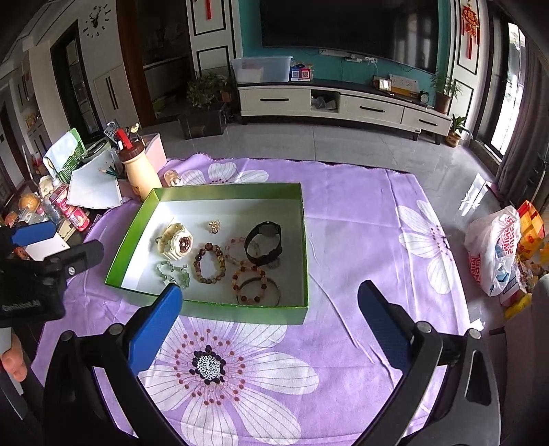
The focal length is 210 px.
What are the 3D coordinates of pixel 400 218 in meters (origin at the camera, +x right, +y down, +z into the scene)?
(0.257, -0.009, 0.366)

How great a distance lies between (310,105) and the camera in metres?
1.548

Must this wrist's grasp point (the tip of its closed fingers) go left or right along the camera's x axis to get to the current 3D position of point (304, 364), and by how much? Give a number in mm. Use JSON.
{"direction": "right", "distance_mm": 40}

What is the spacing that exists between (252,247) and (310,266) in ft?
0.318

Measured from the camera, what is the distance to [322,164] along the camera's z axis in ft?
1.635

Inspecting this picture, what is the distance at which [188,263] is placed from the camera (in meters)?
0.324

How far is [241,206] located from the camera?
1.227 feet

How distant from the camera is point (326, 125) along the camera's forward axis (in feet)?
5.597

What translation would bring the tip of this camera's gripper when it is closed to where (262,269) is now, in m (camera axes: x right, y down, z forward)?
(-0.015, 0.032, 0.181)

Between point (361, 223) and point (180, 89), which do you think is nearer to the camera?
point (361, 223)

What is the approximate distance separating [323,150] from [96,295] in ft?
4.903

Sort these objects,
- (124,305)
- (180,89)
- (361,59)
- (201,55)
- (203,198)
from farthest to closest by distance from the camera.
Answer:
(180,89), (201,55), (361,59), (203,198), (124,305)

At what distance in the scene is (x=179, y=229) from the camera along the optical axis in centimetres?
34.6

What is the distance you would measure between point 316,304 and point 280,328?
2.35 inches

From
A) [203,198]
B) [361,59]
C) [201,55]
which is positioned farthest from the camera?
[201,55]

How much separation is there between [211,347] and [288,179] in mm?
364

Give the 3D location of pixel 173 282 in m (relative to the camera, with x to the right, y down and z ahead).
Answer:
(-0.154, 0.093, 0.299)

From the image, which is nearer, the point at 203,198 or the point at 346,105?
the point at 203,198

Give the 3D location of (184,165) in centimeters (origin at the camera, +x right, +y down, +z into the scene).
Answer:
(-23.1, -15.4, 51.5)

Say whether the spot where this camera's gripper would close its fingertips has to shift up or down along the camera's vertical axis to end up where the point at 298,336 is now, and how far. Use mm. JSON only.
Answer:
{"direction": "down", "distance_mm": 109}

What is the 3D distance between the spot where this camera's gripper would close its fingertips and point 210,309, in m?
0.132

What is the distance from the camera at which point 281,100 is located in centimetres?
153.8

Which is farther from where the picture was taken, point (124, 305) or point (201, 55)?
point (201, 55)

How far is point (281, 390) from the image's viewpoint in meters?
0.195

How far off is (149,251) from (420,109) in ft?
6.962

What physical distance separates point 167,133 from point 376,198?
2178 mm

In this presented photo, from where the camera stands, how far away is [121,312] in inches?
10.21
